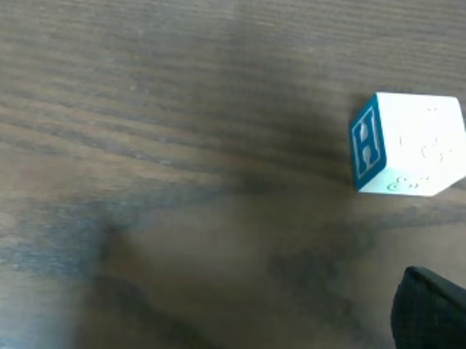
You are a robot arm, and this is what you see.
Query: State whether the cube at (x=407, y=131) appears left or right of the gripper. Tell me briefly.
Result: Easy: right.
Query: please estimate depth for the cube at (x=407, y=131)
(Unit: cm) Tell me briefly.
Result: Approximately 16.5 cm.
